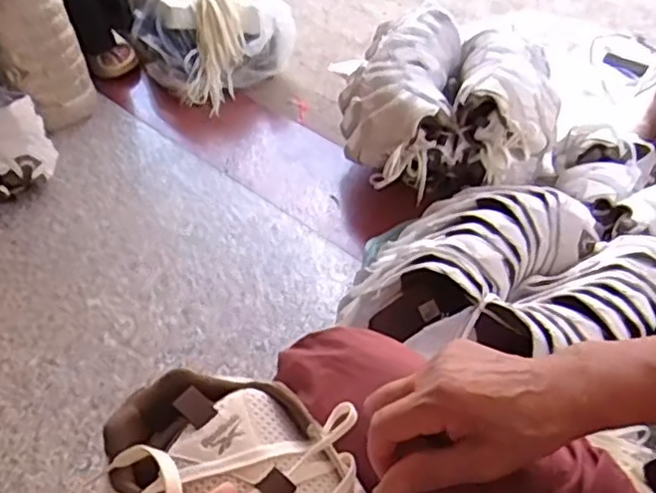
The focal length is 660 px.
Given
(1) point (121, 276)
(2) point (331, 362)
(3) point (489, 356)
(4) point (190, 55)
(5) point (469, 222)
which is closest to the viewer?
(3) point (489, 356)

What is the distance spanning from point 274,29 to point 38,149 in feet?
1.90

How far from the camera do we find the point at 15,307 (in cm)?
106.4

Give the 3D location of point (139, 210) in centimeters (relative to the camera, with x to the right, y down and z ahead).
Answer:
(-33.9, -6.3, 123.1)

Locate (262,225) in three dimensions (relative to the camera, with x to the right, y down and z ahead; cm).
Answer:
(-11.7, -3.6, 120.3)

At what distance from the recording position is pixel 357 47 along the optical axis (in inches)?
75.69

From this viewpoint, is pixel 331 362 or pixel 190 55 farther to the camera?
pixel 190 55

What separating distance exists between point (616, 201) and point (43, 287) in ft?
3.31

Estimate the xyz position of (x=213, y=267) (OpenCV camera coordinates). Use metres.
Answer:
(-0.191, 0.036, 1.127)

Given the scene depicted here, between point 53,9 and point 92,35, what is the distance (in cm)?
17.3

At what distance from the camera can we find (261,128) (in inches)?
58.39

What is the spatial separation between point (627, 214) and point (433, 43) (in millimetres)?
480

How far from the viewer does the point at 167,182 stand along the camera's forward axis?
1.28 meters

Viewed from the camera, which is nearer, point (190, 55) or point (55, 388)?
point (55, 388)

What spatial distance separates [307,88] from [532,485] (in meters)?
1.36

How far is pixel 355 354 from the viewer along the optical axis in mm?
445

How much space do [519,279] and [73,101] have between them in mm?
941

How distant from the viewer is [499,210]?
102.7cm

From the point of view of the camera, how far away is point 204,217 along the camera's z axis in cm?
122.3

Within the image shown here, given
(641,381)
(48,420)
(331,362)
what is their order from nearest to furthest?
(641,381)
(331,362)
(48,420)

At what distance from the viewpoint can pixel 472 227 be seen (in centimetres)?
99.3

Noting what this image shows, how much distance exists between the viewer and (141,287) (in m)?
1.10

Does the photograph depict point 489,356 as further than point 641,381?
Yes
